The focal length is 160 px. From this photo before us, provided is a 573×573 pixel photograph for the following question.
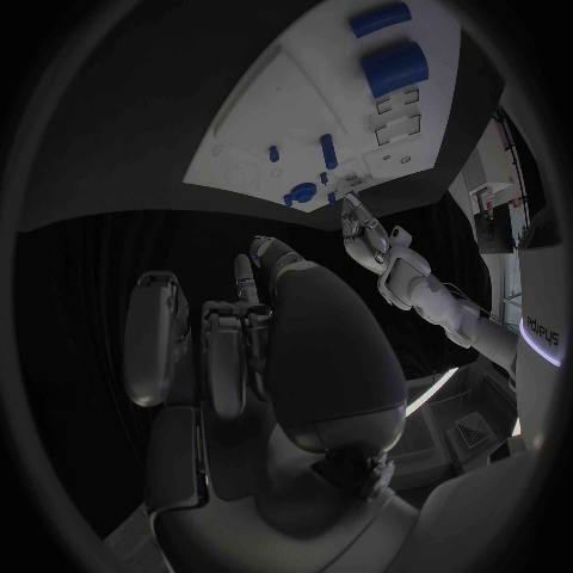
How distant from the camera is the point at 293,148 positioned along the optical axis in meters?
0.20

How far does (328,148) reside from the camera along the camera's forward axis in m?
0.18

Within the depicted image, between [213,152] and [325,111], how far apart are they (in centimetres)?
15.3

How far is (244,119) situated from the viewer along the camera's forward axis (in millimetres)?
134

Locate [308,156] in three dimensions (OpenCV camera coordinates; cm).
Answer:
(4.2, -16.5, 22.3)

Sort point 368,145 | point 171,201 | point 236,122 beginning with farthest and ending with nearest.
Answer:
point 171,201, point 368,145, point 236,122

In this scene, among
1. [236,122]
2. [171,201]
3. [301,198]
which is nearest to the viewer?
[236,122]

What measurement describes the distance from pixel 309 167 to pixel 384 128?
14.7cm

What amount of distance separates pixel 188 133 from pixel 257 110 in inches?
3.65

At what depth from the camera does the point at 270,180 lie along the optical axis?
0.958 ft

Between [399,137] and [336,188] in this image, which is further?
[336,188]

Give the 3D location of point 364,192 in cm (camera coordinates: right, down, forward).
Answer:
(24.5, -22.2, 41.0)

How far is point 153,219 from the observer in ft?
2.12

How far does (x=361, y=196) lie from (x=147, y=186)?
1.769 ft

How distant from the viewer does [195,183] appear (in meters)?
0.23

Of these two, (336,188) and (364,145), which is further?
(336,188)

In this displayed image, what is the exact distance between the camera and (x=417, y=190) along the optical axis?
38.7 centimetres

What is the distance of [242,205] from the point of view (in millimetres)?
375

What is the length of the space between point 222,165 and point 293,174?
13.7 cm

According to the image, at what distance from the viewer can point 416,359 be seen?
3.272 ft

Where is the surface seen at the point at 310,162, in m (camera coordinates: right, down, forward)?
(0.050, -0.169, 0.242)
